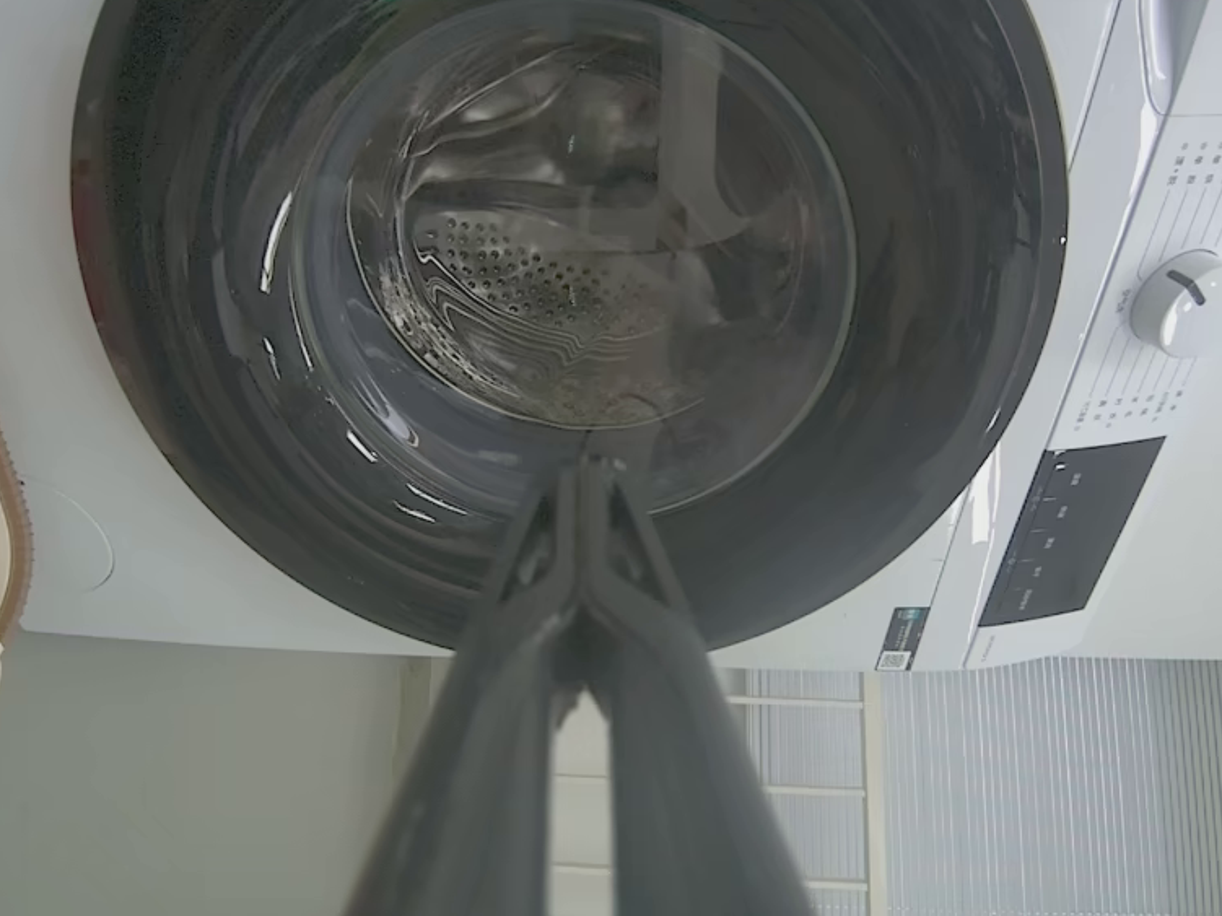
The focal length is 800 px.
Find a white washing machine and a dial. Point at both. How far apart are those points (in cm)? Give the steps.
White washing machine: pixel (423, 178), depth ≈ 46.8 cm
Dial: pixel (1190, 296), depth ≈ 42.7 cm
Offset in the image plane ≈ 43.3 cm
Depth offset = 46.8 - 42.7 = 4.1 cm
Straight-line distance = √(offset in the image plane² + depth offset²) = √(43.3² + 4.1²) = 43.5 cm
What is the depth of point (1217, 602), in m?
0.60
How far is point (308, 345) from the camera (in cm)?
47.2
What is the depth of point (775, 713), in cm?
197.4
